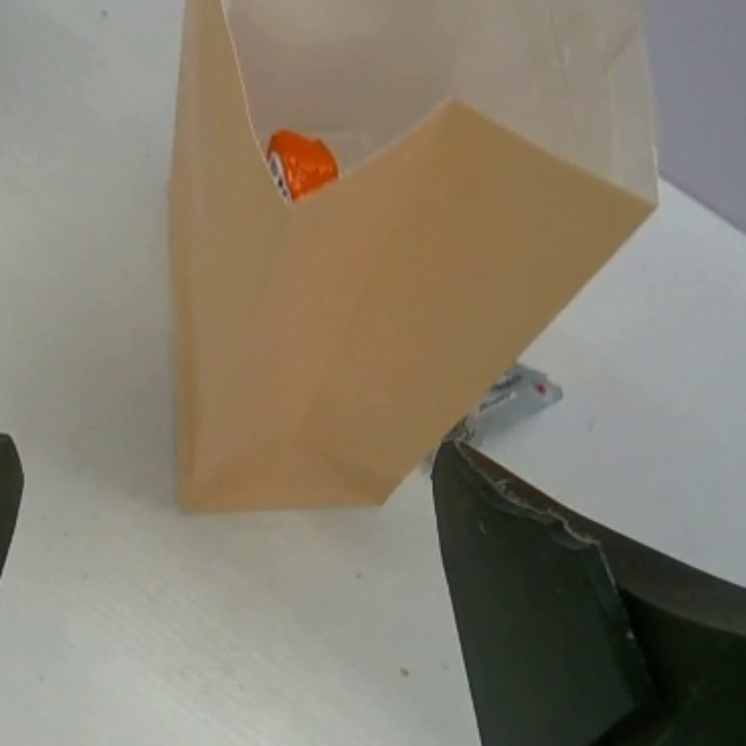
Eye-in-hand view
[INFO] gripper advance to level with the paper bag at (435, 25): 27.0 centimeters
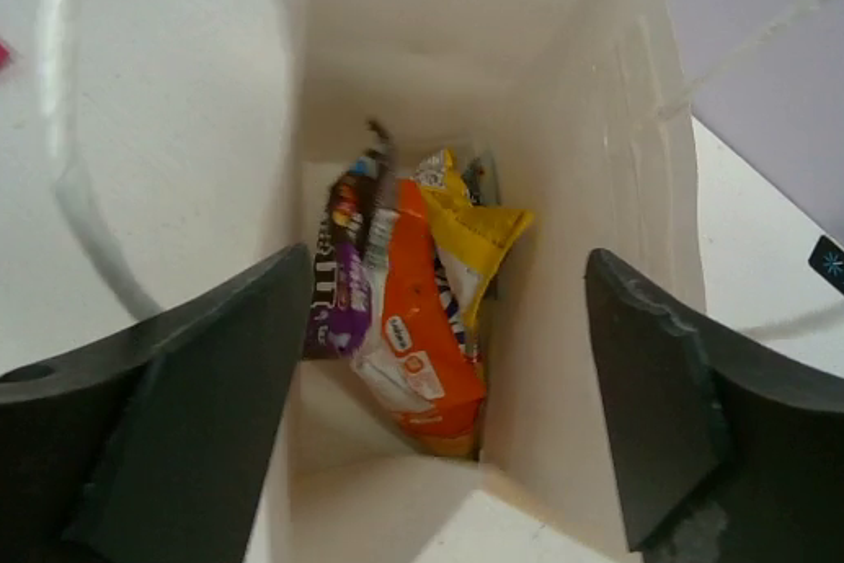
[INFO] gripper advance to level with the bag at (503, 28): 14.8 centimeters
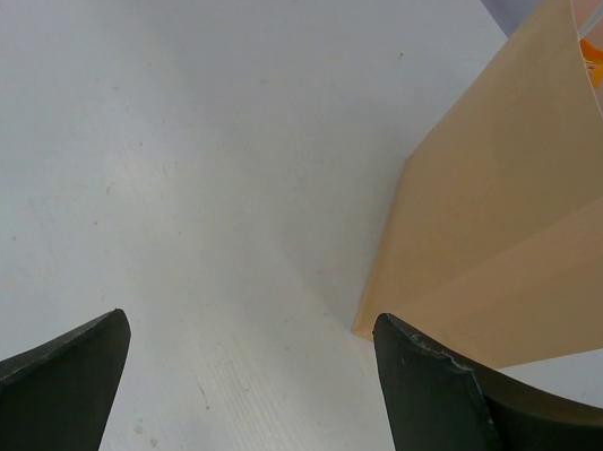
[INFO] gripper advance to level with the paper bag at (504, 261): 6.8 centimeters
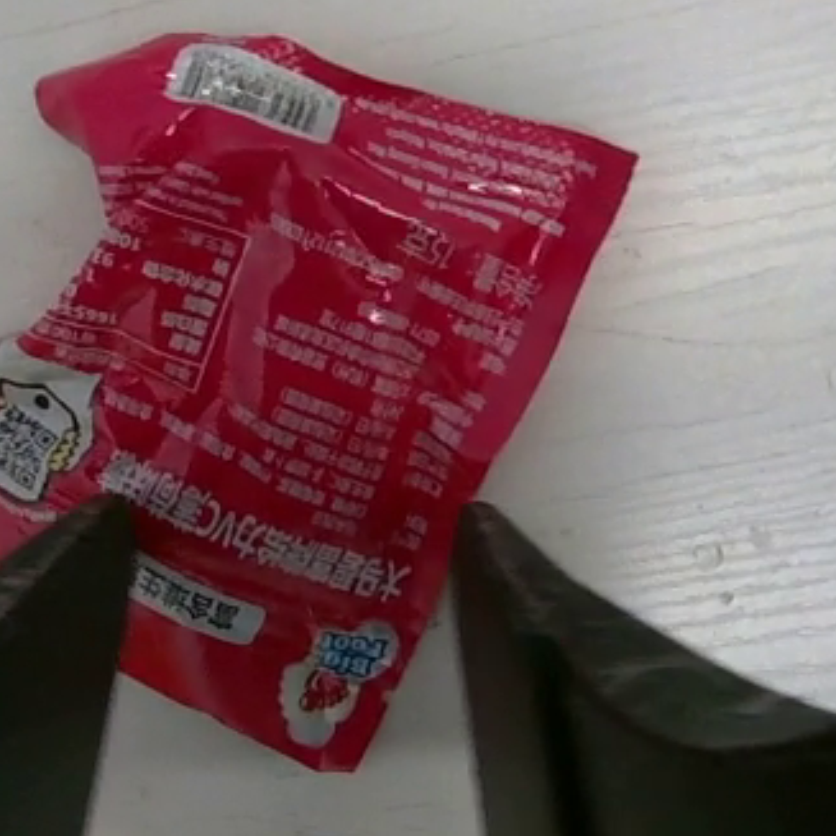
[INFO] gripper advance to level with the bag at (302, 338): 0.8 centimeters
